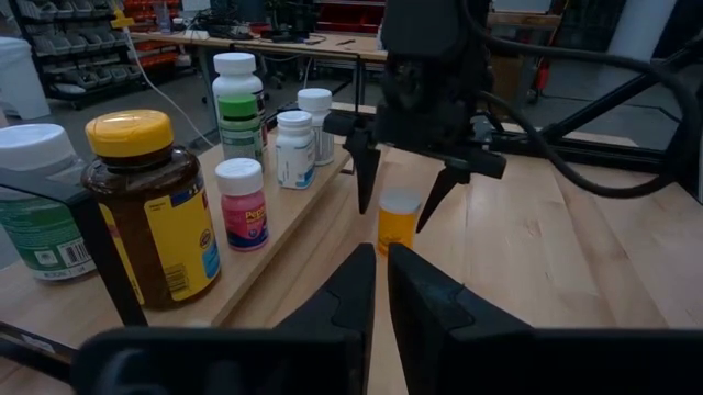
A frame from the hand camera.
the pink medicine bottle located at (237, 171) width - 0.035 m
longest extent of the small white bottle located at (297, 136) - 0.089 m
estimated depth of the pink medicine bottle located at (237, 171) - 0.293 m
